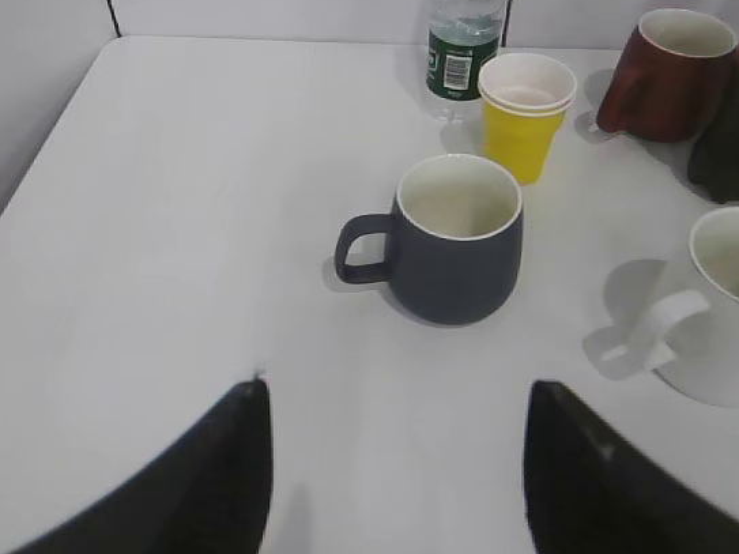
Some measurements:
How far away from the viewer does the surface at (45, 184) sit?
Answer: It's roughly 528 mm from the lens.
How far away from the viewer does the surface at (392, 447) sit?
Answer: It's roughly 382 mm from the lens.
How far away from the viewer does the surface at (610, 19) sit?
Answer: It's roughly 657 mm from the lens.
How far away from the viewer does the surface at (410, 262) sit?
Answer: It's roughly 414 mm from the lens.
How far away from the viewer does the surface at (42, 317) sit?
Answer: It's roughly 442 mm from the lens.
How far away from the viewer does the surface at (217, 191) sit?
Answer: It's roughly 525 mm from the lens.
